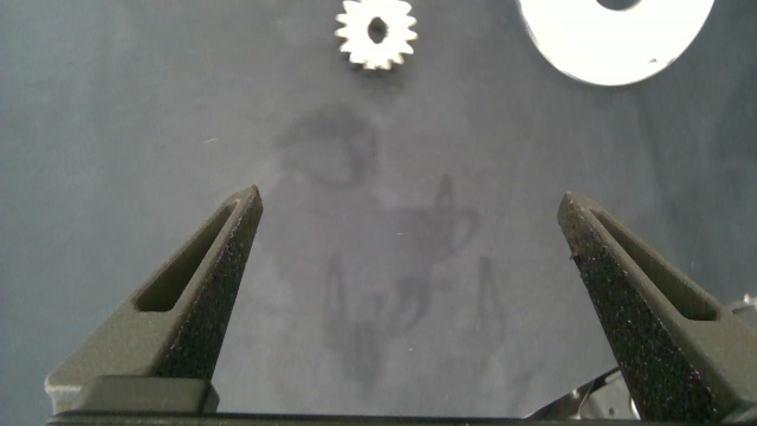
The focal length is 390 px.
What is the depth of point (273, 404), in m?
0.28
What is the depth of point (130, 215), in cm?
23.9
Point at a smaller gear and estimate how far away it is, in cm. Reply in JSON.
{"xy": [371, 53], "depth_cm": 21.6}
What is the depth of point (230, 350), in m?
0.27
